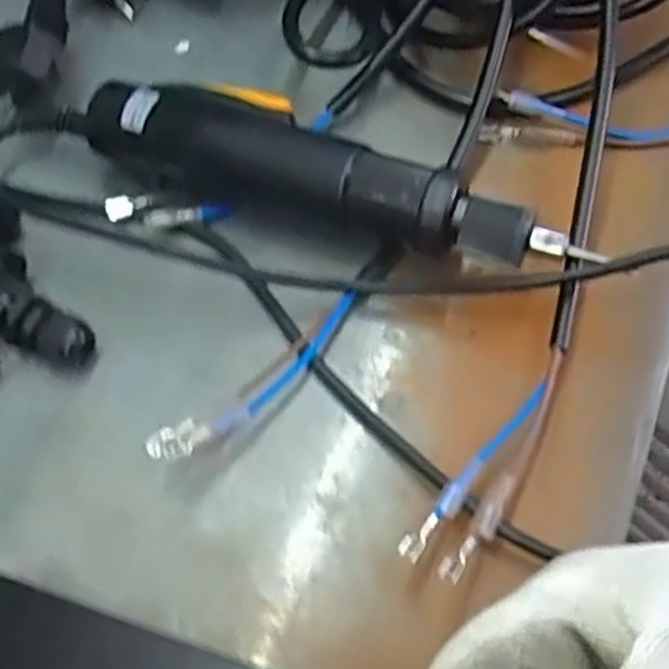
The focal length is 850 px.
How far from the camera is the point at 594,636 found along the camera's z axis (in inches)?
7.70

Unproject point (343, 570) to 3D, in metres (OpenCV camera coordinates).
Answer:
(0.003, 0.089, 0.315)

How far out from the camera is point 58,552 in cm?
32.3

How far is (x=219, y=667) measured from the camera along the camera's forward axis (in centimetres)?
26.5

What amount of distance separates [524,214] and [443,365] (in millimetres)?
71

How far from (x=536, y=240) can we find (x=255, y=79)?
188 millimetres

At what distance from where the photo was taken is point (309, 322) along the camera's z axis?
39.8 centimetres

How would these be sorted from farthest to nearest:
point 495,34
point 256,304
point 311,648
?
1. point 495,34
2. point 256,304
3. point 311,648

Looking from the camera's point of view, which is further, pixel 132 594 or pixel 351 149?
pixel 351 149

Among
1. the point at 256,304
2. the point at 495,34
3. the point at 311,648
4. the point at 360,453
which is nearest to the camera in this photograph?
the point at 311,648

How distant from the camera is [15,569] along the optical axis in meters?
0.32

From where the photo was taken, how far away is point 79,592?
31.2 cm

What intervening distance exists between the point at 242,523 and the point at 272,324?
0.298ft

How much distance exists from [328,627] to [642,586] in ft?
0.45

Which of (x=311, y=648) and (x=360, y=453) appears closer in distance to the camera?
(x=311, y=648)

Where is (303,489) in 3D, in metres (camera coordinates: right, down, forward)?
(-0.012, 0.062, 0.335)

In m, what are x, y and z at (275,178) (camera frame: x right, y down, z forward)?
(-0.026, -0.069, 0.380)

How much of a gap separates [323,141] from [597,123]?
138 mm

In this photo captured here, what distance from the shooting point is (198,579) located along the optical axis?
1.036ft

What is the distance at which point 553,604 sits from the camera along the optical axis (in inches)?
7.87

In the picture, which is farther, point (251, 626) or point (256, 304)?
point (256, 304)

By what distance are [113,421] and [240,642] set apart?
0.11 meters

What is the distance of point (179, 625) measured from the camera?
0.31 m
